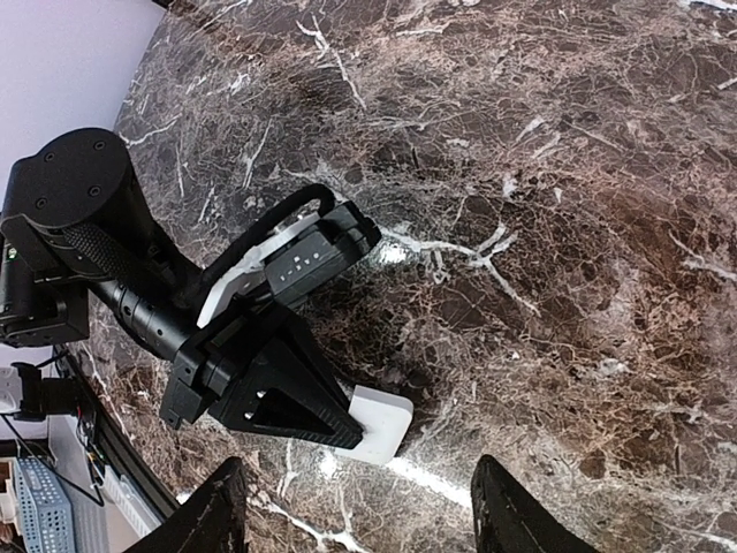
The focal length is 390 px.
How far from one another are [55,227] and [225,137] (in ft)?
0.93

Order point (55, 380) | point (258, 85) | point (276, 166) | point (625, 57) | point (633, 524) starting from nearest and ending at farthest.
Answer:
1. point (633, 524)
2. point (625, 57)
3. point (276, 166)
4. point (258, 85)
5. point (55, 380)

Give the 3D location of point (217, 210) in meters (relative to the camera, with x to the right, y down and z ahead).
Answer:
(-0.139, -0.066, 0.370)

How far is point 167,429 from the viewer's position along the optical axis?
0.37 m

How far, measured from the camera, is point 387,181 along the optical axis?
0.881 feet

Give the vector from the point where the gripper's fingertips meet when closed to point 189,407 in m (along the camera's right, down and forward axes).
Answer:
(-0.083, 0.012, 0.082)

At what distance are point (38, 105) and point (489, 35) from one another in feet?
2.45

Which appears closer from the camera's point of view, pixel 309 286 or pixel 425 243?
pixel 309 286

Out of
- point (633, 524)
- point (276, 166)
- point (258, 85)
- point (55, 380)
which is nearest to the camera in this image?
point (633, 524)

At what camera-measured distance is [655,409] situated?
16.0 centimetres

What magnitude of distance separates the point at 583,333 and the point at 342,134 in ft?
0.73

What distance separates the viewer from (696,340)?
153mm

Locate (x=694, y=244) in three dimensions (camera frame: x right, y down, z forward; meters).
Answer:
(0.182, -0.018, 0.159)

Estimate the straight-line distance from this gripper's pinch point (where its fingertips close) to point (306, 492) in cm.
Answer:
21.1

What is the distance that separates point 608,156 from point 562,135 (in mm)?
31

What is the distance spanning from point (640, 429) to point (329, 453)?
0.20 metres

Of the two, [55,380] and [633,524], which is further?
[55,380]

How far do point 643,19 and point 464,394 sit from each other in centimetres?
27.9

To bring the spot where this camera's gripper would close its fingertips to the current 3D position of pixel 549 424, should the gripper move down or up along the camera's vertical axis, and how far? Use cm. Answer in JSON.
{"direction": "down", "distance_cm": 2.9}

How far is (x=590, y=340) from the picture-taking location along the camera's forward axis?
0.19 metres

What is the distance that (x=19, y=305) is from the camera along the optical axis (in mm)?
173

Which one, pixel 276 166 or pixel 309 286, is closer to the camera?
pixel 309 286

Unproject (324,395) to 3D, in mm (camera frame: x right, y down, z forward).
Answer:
(-18, 64, 206)

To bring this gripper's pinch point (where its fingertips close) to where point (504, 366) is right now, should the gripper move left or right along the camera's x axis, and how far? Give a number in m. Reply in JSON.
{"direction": "right", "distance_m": 0.083}

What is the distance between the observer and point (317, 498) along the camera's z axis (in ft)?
0.86

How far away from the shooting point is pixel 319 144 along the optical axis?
0.31 m

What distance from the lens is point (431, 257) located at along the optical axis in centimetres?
24.4
